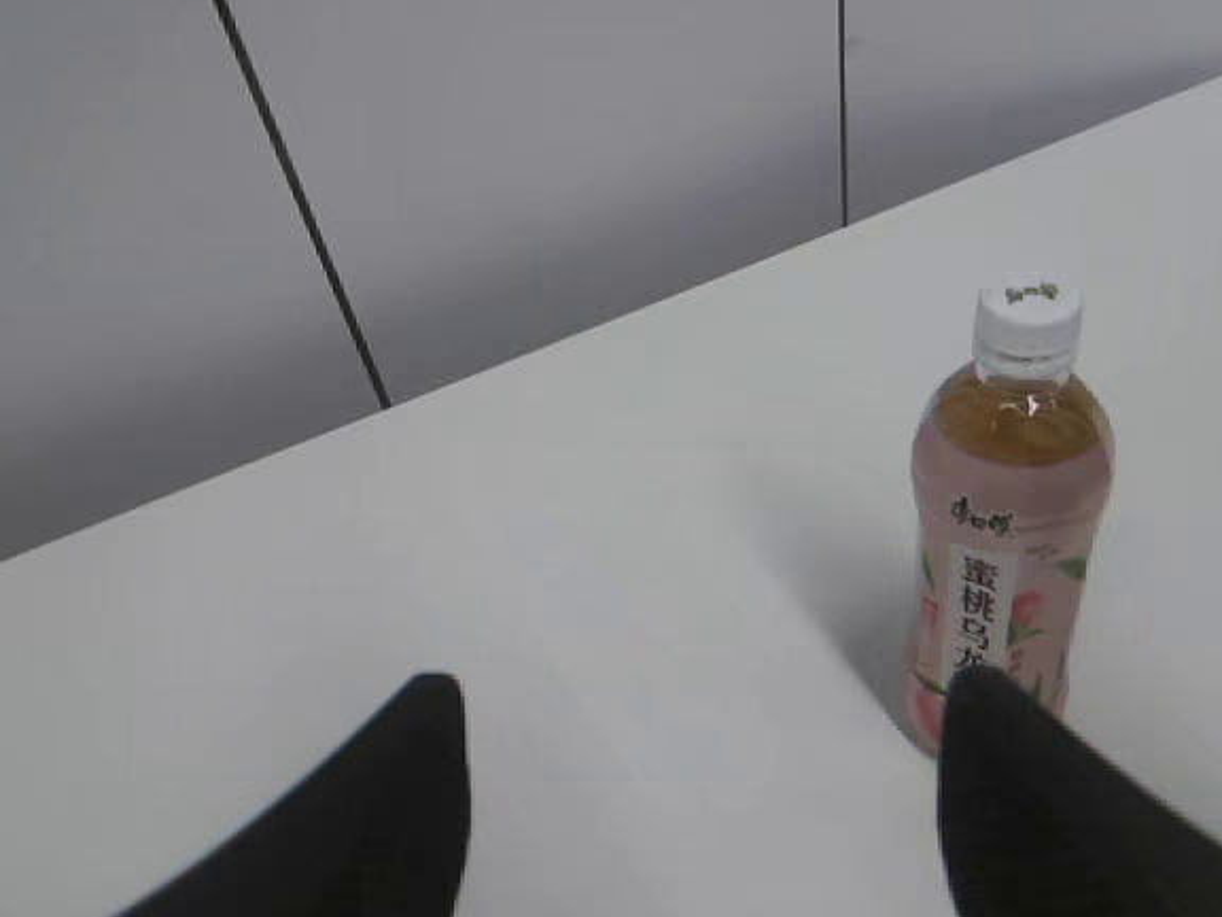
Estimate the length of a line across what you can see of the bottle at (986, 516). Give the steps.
Actual size ≈ 5.8 cm
Edges: (918, 515), (1100, 519)
Apparent size = √((1100 - 918)² + (519 - 515)²) = 182 px
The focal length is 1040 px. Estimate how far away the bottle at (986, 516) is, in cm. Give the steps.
Distance from the camera = focal length × actual size / apparent size = 1040 × 5.8 / 182 = 33.1 cm
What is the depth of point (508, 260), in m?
0.770
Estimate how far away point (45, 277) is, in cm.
63.0
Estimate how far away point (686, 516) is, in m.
0.565
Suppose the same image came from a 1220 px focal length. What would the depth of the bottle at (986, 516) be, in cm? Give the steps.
Distance from the camera = focal length × actual size / apparent size = 1220 × 5.8 / 182 = 38.9 cm
